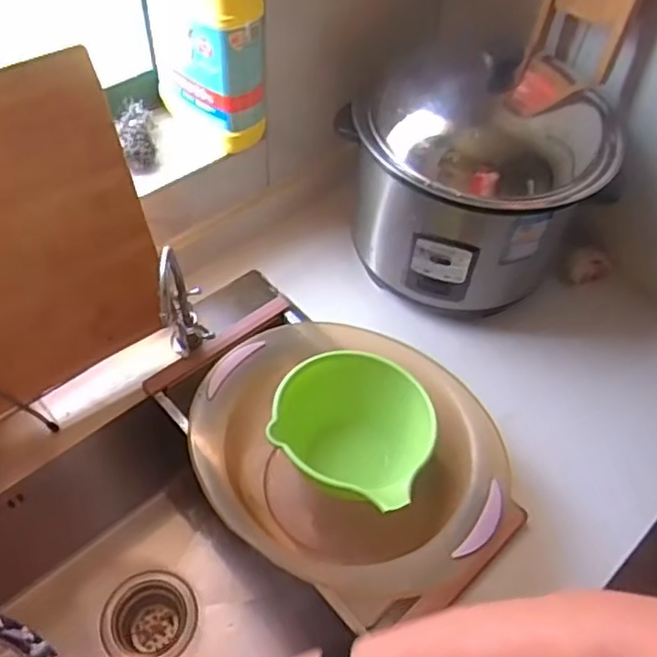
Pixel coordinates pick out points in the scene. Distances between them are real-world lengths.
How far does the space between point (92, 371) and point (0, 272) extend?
19.9 cm

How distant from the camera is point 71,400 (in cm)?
73.1

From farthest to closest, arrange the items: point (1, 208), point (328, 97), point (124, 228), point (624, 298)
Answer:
point (328, 97) > point (624, 298) > point (124, 228) > point (1, 208)

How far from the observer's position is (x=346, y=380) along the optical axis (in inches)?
26.49

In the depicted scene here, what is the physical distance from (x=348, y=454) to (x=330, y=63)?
2.205ft

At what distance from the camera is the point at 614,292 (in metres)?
0.94

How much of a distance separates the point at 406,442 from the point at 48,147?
42.8cm

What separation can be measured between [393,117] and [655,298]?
463 millimetres

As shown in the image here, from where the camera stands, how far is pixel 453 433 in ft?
2.17

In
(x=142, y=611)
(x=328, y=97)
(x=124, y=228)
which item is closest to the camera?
(x=124, y=228)

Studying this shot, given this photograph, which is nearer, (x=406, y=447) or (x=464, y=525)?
(x=464, y=525)

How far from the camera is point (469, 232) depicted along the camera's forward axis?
0.71 m

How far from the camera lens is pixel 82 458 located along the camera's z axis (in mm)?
865

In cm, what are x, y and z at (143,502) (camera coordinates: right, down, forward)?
(-25.4, 23.9, 89.7)

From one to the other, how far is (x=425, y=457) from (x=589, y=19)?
52.4cm

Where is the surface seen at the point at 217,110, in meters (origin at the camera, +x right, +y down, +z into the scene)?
(-0.125, -0.245, 0.733)

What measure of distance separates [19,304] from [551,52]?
2.224 ft

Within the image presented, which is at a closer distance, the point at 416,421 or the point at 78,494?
the point at 416,421

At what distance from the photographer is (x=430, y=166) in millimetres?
707

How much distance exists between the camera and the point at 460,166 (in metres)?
0.70

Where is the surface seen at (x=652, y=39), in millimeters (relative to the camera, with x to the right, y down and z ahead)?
(347, -309, 698)

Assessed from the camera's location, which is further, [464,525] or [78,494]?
[78,494]

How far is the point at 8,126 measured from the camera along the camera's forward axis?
525 millimetres
